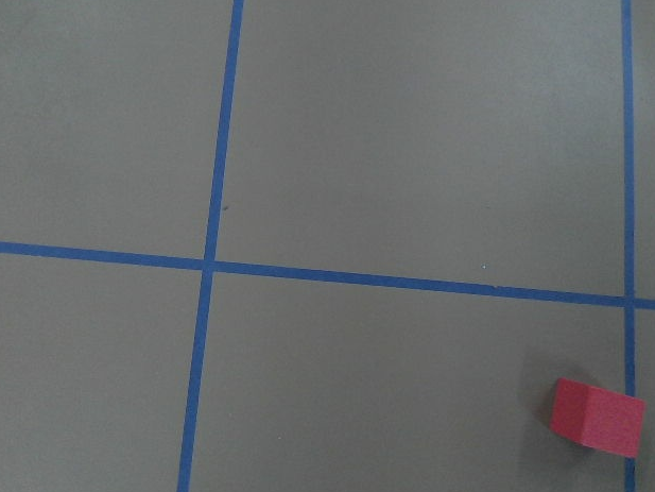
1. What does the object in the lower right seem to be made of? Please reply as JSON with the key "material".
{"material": "possibly painted wood or plastic"}
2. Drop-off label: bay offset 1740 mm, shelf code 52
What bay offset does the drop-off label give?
The bay offset on the label is 1740 mm.
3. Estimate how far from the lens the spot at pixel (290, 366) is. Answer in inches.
17.5 in.
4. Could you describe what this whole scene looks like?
The view looks down on a plain grey surface crossed by blue lines that form a large grid. A single red block sits near the lower right corner, partly over one of the lines. The rest of the surface is mostly bare, apart from a few tiny specks.
